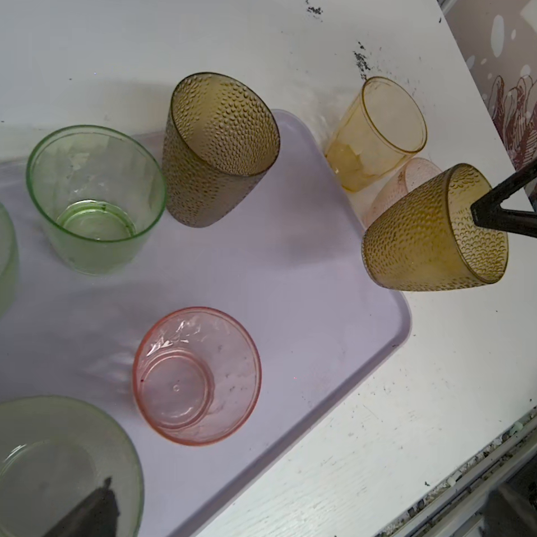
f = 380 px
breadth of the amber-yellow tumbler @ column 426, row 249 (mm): 79
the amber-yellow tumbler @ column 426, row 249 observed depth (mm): 235
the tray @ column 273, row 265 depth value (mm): 356
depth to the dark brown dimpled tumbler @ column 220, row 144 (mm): 318
